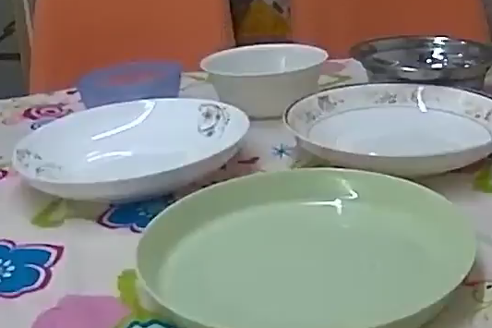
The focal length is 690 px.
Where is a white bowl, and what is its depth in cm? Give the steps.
Position in the image: (264, 78)
Edges: (210, 85), (319, 79)
Apparent size = √((319 − 210)² + (85 − 79)²) = 109 px
Actual size ≈ 9.5 cm
Depth = focal length × actual size ÷ apparent size = 690 × 9.5 ÷ 109 = 60.1 cm
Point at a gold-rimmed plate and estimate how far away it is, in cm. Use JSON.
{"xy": [402, 127], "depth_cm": 55.7}
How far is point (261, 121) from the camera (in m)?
0.60
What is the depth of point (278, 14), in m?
1.50
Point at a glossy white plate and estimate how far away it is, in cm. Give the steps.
Position in the image: (132, 148)
Edges: (14, 167), (246, 136)
Apparent size = √((246 − 14)² + (167 − 136)²) = 234 px
Actual size ≈ 17.5 cm
Depth = focal length × actual size ÷ apparent size = 690 × 17.5 ÷ 234 = 51.6 cm
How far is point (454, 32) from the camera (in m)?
1.20
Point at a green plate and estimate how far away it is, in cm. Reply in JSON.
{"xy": [306, 261], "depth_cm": 38.3}
